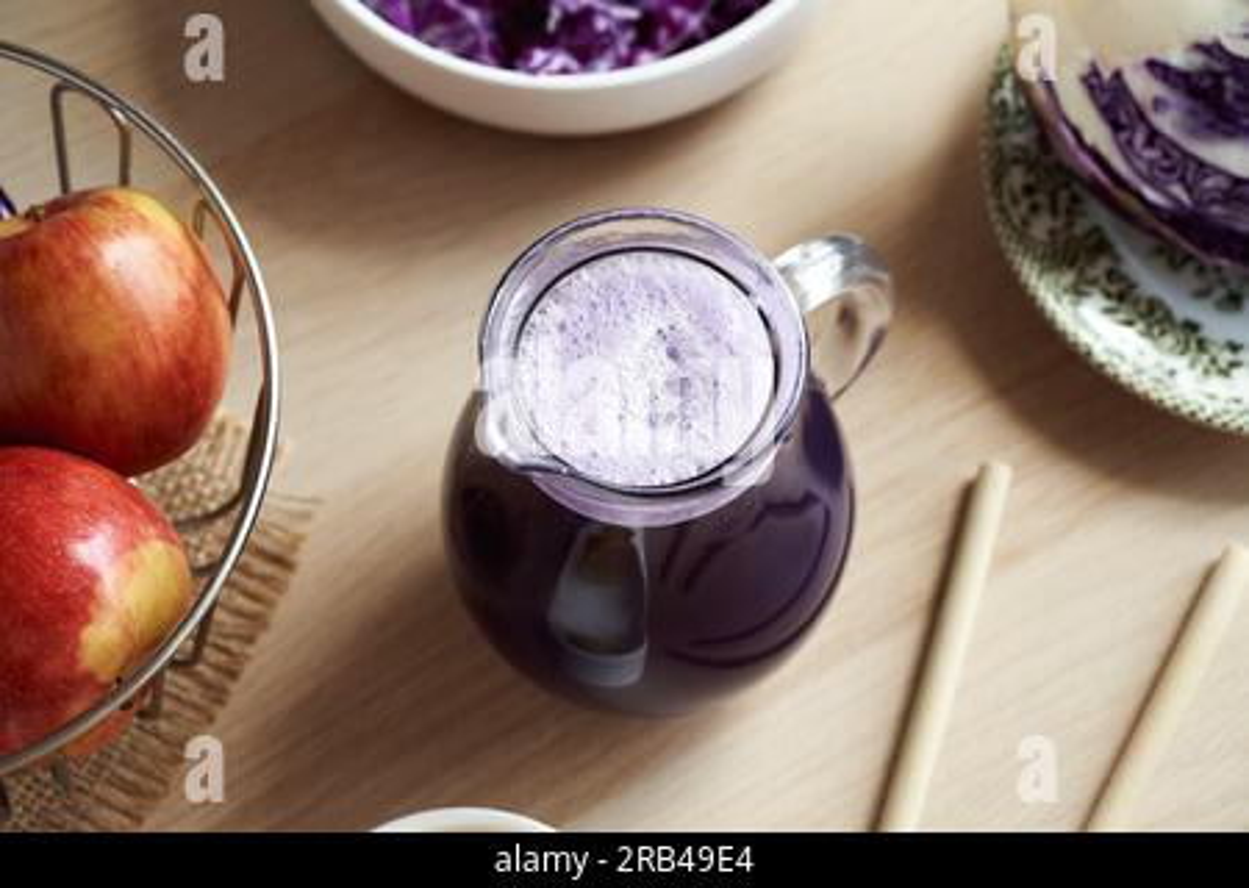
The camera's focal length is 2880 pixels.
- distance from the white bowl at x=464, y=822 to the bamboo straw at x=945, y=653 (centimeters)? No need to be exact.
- 17 cm
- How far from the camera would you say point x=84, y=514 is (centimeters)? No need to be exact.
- 81 cm
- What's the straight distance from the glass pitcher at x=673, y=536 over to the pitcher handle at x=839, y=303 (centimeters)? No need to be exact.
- 12 cm
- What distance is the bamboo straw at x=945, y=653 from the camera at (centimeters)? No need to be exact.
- 91 cm
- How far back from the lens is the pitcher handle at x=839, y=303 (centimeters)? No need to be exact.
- 87 cm
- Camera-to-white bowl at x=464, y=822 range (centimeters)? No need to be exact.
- 83 cm
